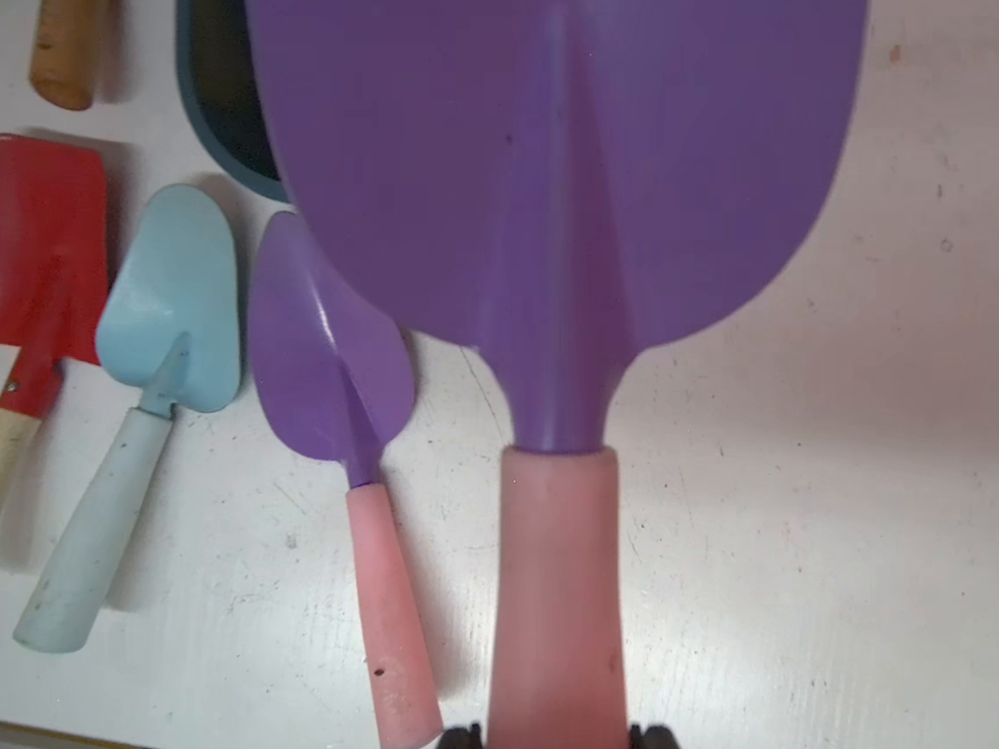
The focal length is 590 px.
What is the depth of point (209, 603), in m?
0.277
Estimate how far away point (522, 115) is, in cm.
8.1
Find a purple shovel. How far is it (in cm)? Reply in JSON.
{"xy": [558, 87], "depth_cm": 8.1}
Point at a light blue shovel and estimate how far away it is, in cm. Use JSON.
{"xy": [167, 339], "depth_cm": 27.1}
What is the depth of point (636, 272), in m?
0.091
